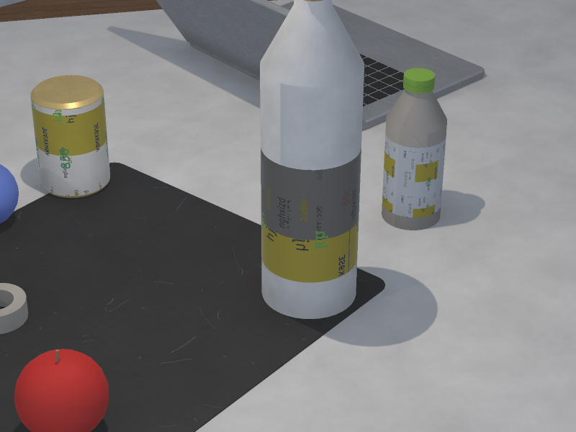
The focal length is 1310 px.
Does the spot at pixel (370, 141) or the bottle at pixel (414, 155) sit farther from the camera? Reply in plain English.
Checking the spot at pixel (370, 141) against the bottle at pixel (414, 155), the farther from the camera turns out to be the spot at pixel (370, 141).
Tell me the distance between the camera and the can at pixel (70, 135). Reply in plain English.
The camera depth at the can at pixel (70, 135) is 133 cm.
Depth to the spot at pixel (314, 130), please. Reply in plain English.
From where the picture was taken, the spot at pixel (314, 130) is about 109 cm away.
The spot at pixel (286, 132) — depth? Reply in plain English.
The photo places the spot at pixel (286, 132) at a depth of 110 cm.
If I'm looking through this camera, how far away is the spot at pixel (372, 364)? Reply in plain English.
In this image, the depth of the spot at pixel (372, 364) is roughly 114 cm.
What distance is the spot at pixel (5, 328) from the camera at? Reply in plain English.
The spot at pixel (5, 328) has a depth from the camera of 117 cm.
